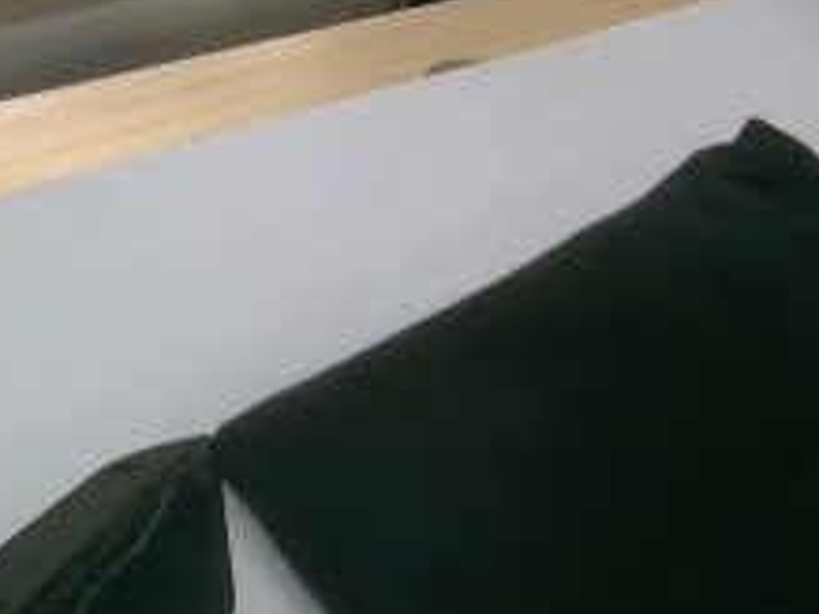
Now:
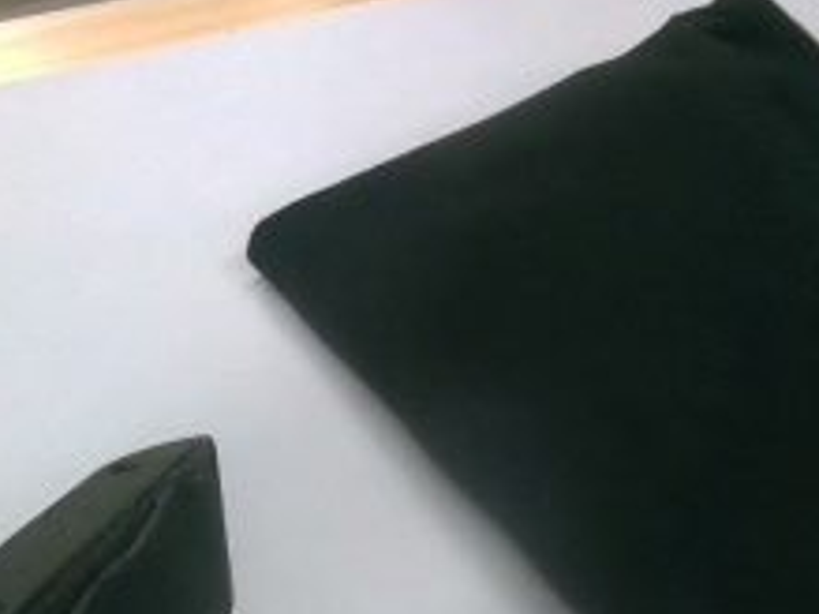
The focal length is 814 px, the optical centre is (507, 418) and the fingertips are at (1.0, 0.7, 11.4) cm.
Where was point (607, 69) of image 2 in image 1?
[626, 219]
